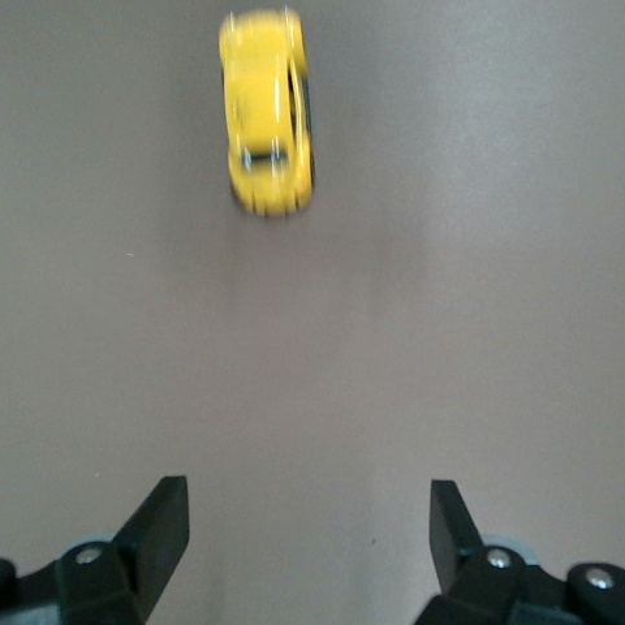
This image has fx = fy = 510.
Prompt: In the photo, does the yellow beetle car @ column 259, row 42 appear to the left of the hand?
Response: Yes.

Prompt: Up or down in the image to point at the yellow beetle car @ column 259, row 42?
Response: up

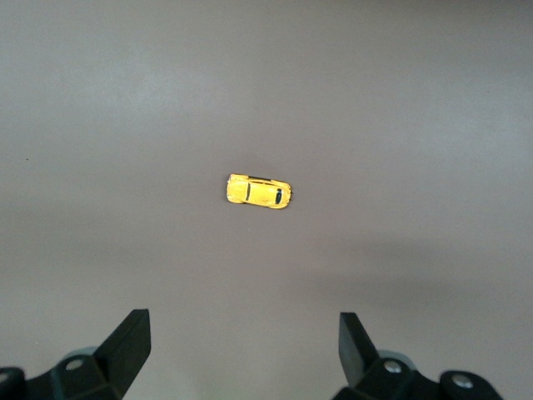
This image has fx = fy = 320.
Prompt: In the photo, does the yellow beetle car @ column 246, row 189 appear to the left of the hand?
Response: Yes.

Prompt: Up or down in the image to point at the yellow beetle car @ column 246, row 189?
Response: up

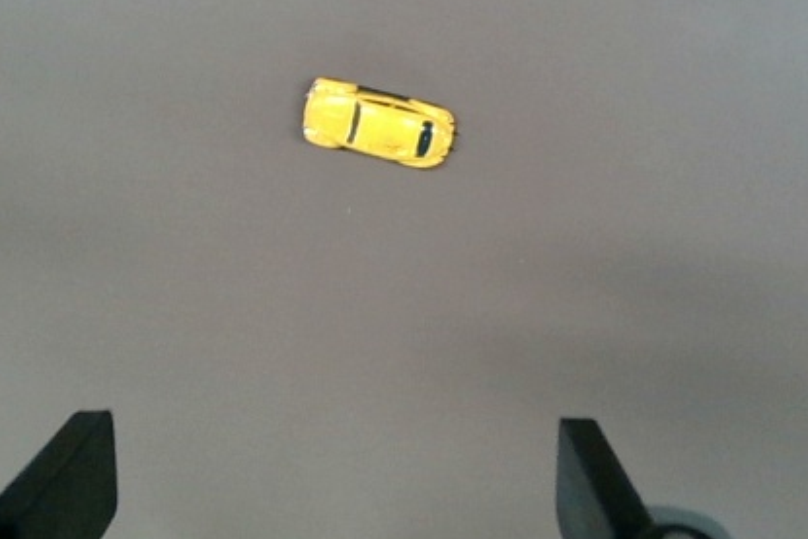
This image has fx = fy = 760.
Prompt: In the photo, does the yellow beetle car @ column 407, row 131 appear to the left of the hand?
Response: No.

Prompt: Up or down in the image to point at the yellow beetle car @ column 407, row 131?
Response: up

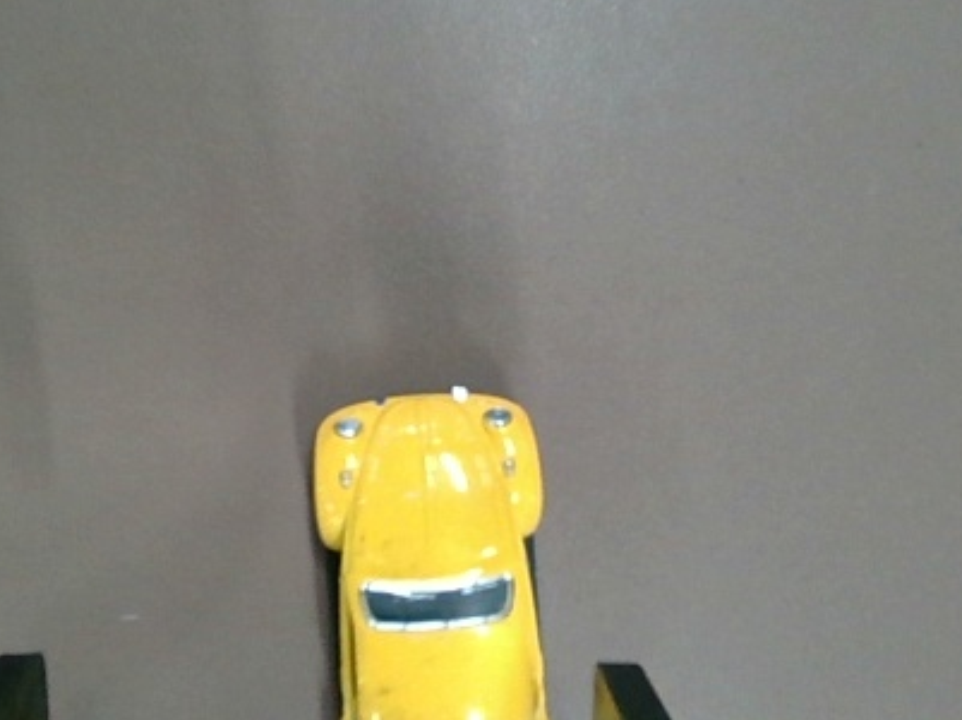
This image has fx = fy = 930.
Prompt: In the photo, does the yellow beetle car @ column 428, row 481 appear to the left of the hand?
Response: No.

Prompt: Up or down in the image to point at the yellow beetle car @ column 428, row 481?
Response: up

